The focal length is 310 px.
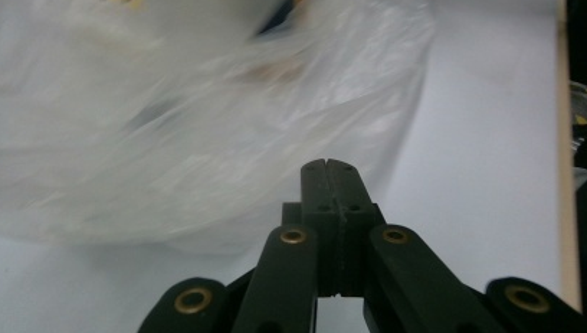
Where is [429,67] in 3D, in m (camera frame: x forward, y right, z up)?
(0.256, 0.113, 0.082)

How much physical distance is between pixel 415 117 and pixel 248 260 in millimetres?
151

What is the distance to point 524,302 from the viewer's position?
0.054 metres

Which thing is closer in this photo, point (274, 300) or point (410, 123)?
point (274, 300)

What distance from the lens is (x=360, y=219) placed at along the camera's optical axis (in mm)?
78

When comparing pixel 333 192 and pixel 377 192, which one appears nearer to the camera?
pixel 333 192

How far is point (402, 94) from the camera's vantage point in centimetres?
23.5

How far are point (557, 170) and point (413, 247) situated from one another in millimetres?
207

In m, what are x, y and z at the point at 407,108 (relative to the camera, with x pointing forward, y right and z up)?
(0.226, 0.083, 0.042)

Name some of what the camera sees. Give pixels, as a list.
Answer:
- bag (193,123)

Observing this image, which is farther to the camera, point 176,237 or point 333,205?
point 176,237

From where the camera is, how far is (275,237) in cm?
7.2

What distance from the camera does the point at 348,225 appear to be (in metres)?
0.077

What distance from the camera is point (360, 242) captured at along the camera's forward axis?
0.078 meters

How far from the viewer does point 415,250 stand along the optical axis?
0.065 metres

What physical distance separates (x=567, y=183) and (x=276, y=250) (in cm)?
22.7

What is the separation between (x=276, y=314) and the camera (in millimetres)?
50
